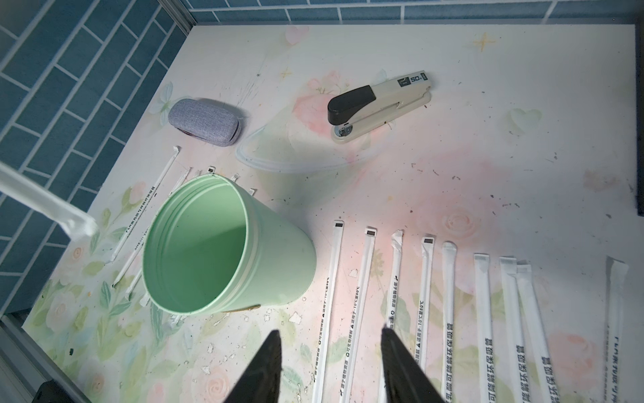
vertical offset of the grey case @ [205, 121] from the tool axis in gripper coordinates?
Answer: up by 3.8 cm
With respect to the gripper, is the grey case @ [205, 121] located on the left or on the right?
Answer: left
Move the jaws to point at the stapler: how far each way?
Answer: right by 6.9 cm; up by 6.8 cm
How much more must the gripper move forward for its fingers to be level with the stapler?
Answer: around 28.0 cm
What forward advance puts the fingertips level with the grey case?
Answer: around 36.5 cm
